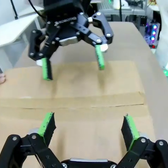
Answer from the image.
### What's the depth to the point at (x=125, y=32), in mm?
588 mm from the camera.

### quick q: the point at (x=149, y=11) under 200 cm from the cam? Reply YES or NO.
YES.

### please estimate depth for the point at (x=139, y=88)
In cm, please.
About 22.6 cm from the camera.

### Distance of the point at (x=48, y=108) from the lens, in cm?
22.2 cm.

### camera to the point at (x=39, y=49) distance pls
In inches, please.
It's 9.0 in away.

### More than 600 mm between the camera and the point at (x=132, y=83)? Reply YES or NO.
NO.

